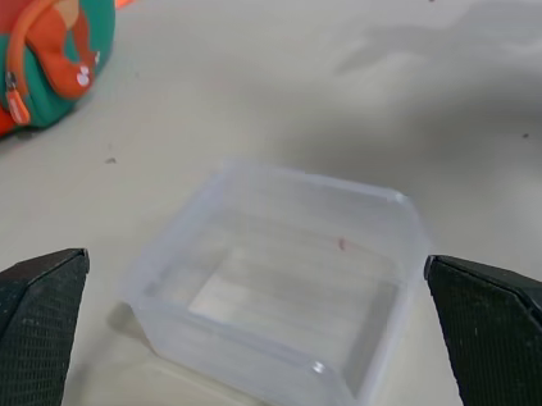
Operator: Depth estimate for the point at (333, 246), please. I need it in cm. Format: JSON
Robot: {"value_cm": 27.5}
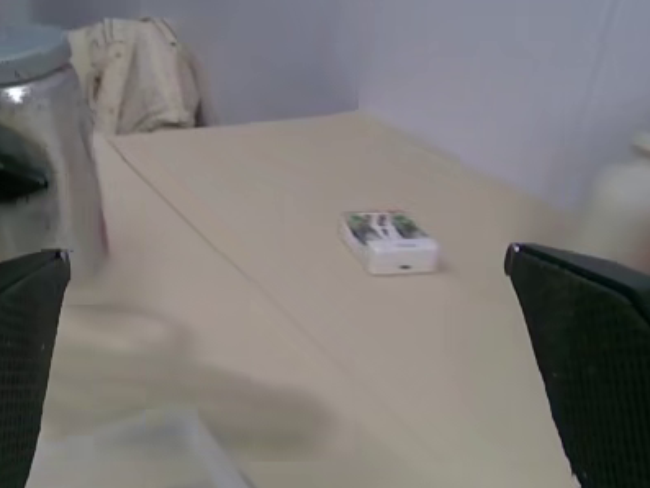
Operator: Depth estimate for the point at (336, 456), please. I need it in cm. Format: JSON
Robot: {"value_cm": 36.2}
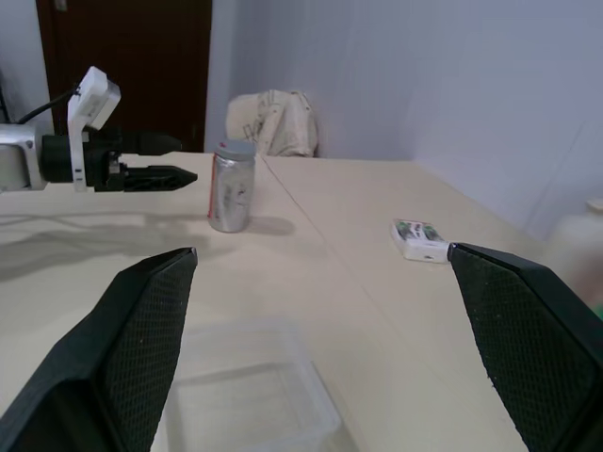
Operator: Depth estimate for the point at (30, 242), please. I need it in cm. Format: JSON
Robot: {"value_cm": 39.1}
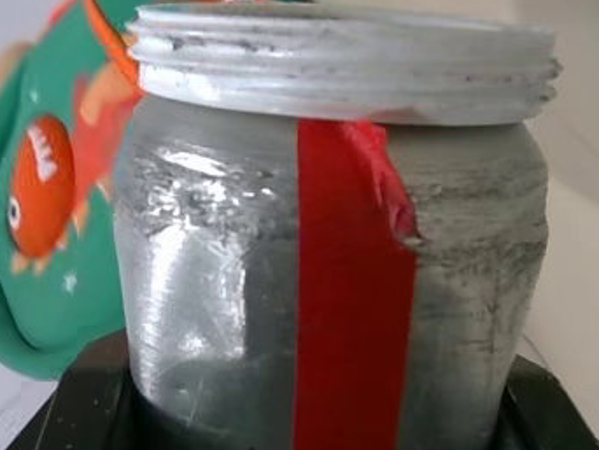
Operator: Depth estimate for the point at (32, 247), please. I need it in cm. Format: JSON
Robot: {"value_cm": 34.2}
